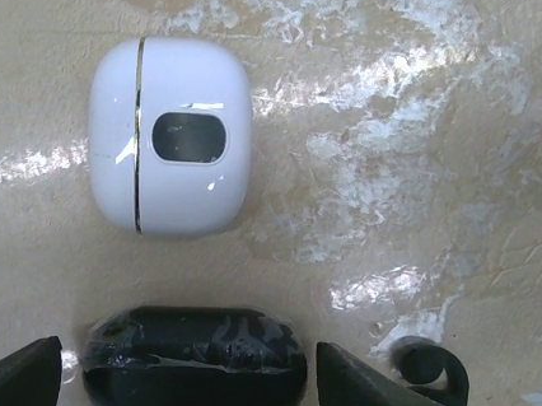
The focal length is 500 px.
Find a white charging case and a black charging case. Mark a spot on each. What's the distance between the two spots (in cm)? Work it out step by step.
White charging case: pixel (169, 136), depth ≈ 12.8 cm
Black charging case: pixel (194, 371), depth ≈ 13.7 cm
Offset across the image ≈ 6.2 cm
Depth offset = 13.7 − 12.8 = 0.9 cm
Distance = √(offset across the image² + depth offset²) = √(6.2² + 0.9²) = 6.3 cm
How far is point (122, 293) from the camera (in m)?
0.160
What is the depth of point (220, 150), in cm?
12.9
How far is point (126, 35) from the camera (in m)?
0.146
